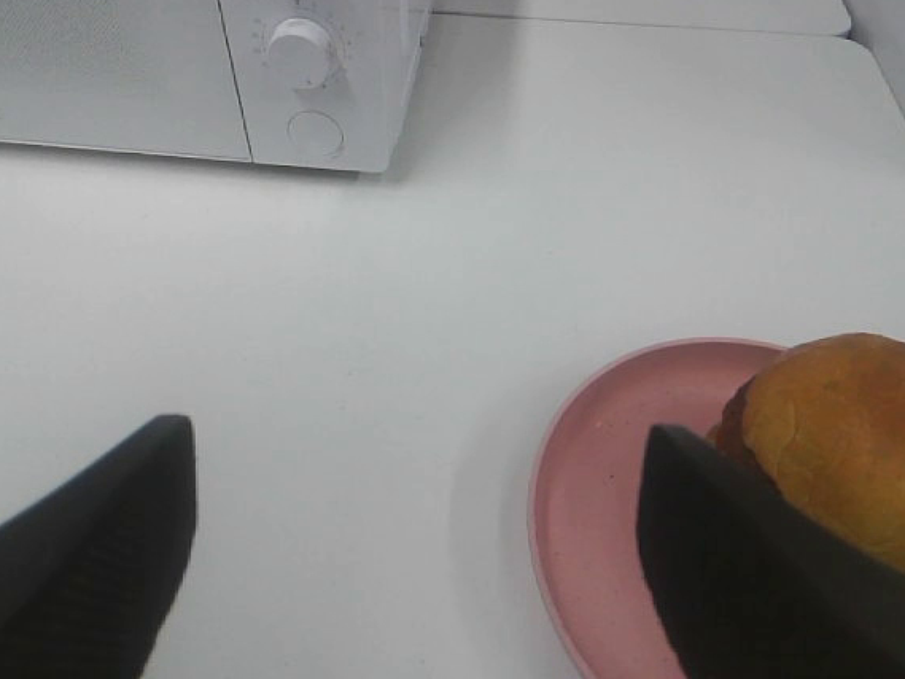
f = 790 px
> Locate the burger and estimate the distance from the camera (inches).
[846, 441], 10.2 in
> How far do the fingertips need to slide left or right to match up with the round pink plate at pixel [617, 488], in inches? Just the number. Use signs: + is right.
3.4
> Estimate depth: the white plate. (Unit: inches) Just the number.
white plate not visible
